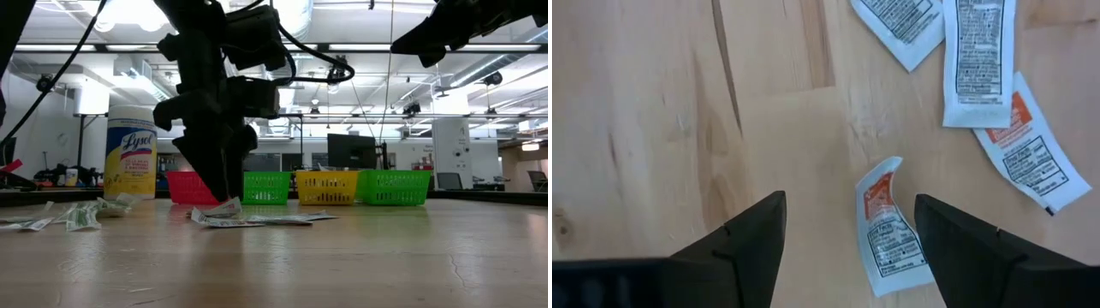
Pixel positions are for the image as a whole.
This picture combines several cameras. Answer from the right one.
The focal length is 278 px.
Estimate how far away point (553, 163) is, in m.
0.118
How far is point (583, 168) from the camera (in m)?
0.119
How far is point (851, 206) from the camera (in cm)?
12.5
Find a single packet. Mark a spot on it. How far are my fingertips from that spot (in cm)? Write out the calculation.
Where the fingertips would meet: pixel (854, 205), depth ≈ 11.0 cm
Single packet: pixel (890, 231), depth ≈ 12.7 cm
Ahead = object depth - fingertip depth = 12.7 - 11.0 = 1.7 cm
Right of the fingertips ≈ 1.8 cm
Down from the fingertips ≈ 1.5 cm
Total distance = sqrt(ahead^2 + right^2 + down^2) = sqrt(1.7^2 + 1.8^2 + 1.5^2) = 2.9 cm
